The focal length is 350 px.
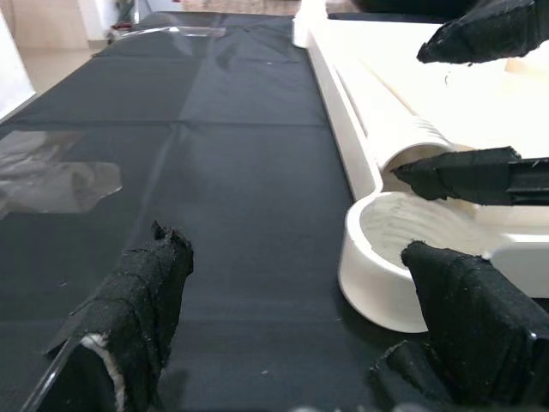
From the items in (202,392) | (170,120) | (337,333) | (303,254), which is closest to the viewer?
(202,392)

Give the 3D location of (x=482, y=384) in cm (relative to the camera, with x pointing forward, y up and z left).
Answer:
(7.0, -3.5, -4.1)

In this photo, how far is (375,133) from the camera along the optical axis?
22.5cm

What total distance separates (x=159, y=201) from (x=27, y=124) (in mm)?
170

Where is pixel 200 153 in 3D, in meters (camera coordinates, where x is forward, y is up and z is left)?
(0.266, 0.042, 0.059)

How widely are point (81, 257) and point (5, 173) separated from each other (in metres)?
0.108

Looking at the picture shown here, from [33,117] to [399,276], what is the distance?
327 mm

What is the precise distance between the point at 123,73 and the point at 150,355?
1.349ft

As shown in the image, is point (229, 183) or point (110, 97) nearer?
point (229, 183)

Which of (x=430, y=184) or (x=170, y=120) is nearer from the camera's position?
(x=430, y=184)

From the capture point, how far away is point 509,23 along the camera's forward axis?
15.5 cm

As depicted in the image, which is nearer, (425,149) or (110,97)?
(425,149)

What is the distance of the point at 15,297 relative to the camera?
156 millimetres

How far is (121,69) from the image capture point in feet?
1.361

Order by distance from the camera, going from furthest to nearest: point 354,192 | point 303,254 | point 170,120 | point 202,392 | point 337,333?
1. point 170,120
2. point 354,192
3. point 303,254
4. point 337,333
5. point 202,392

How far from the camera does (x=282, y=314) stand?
0.155 m

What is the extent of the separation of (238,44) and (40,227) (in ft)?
1.405

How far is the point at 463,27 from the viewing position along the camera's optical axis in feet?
0.556

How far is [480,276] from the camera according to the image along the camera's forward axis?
0.248 ft

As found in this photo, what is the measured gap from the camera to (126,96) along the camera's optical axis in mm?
350

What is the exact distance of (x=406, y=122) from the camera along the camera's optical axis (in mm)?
214

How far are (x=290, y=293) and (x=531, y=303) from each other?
108mm

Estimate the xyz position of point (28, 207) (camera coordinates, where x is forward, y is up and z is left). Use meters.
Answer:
(0.205, 0.001, 0.147)
